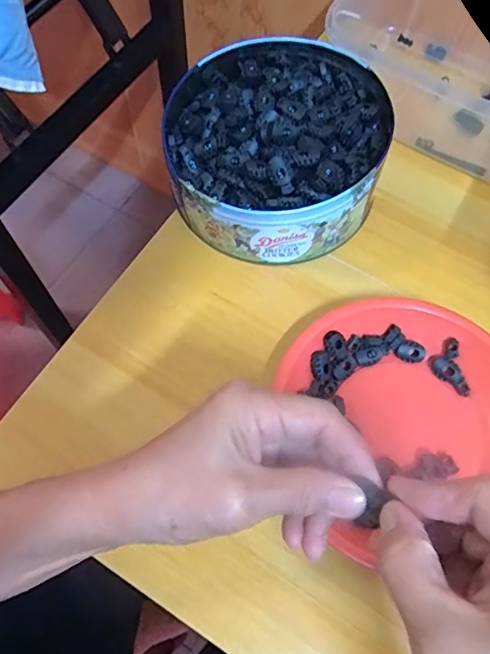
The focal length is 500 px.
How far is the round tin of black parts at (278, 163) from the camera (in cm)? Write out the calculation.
Edges: (162, 140), (391, 140)
True span ≈ 20.0 cm
Apparent span = 391 - 162 = 229 px
Distance from the camera = focal length · true span / apparent span = 500 · 20.0 / 229 = 43.7 cm
